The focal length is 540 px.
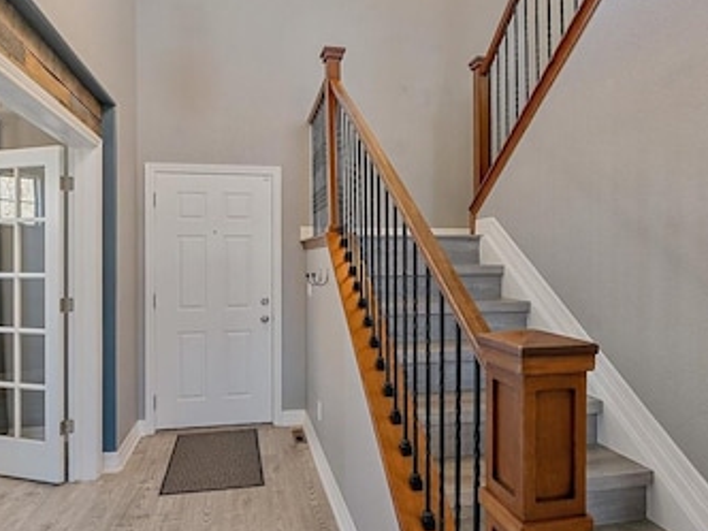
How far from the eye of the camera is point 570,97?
8.49ft

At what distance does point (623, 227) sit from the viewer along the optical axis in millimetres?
2218

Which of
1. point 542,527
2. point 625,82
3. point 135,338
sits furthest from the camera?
point 135,338

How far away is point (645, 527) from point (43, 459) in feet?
10.0

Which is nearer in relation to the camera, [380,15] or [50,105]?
[50,105]

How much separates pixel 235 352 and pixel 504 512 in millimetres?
3235

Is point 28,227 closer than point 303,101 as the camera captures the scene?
Yes

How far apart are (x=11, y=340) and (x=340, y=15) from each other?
3251 mm

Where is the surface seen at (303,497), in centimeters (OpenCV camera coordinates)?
(-27, 125, 292)

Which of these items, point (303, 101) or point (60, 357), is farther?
point (303, 101)

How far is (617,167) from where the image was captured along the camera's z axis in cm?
226

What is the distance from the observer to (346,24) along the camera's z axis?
13.9 feet

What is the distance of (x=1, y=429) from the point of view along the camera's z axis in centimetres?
325

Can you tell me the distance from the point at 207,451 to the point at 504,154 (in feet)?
8.75

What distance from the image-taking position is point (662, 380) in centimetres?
201

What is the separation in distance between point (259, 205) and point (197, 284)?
2.45 feet

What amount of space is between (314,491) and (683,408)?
6.23ft

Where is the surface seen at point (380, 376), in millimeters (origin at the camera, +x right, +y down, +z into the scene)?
(101, 427, 2101)

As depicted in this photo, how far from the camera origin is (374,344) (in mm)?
2235

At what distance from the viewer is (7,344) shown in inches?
127

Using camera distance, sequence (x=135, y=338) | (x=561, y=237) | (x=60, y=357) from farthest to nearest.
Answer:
(x=135, y=338), (x=60, y=357), (x=561, y=237)

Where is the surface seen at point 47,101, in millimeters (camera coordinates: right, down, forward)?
(-1363, -732, 2384)

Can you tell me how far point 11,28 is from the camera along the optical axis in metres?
2.01
